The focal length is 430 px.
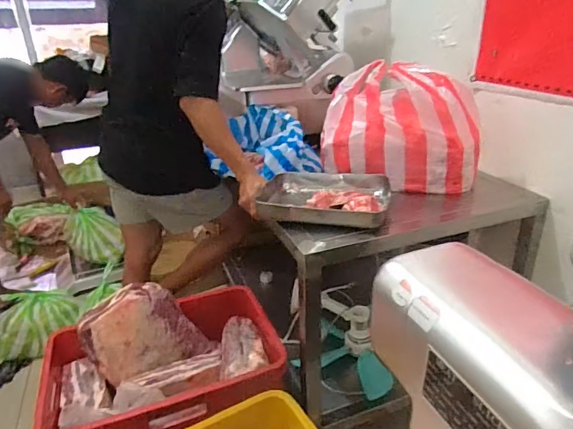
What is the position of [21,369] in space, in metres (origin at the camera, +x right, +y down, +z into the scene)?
(-1.042, 0.610, 1.773)

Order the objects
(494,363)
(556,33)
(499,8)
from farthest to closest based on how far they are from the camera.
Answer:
1. (499,8)
2. (556,33)
3. (494,363)

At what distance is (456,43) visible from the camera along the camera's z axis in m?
1.280

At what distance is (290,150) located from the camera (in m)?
1.210

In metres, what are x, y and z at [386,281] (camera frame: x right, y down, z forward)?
(0.121, 0.081, 0.519)

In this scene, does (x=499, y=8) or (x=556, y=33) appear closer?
(x=556, y=33)

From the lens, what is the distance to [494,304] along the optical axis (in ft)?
1.529

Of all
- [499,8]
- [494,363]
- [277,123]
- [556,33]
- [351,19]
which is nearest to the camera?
[494,363]

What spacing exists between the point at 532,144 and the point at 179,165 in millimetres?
1051

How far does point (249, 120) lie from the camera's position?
4.639 ft

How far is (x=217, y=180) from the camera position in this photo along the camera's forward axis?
4.908 ft

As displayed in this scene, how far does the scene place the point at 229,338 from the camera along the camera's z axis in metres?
1.135

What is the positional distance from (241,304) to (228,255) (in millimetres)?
633

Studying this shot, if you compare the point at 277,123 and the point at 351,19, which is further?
the point at 351,19

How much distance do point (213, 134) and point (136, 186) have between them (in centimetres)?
47.8

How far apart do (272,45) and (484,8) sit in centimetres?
84.2

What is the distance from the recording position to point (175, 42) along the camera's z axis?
124.0 cm

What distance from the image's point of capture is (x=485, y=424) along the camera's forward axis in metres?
0.379

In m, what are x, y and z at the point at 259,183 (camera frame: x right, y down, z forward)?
(-0.069, -0.082, 1.147)

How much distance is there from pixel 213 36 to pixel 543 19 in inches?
33.80

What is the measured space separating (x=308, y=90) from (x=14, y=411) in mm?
1603

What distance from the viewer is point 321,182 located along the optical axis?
3.982 ft
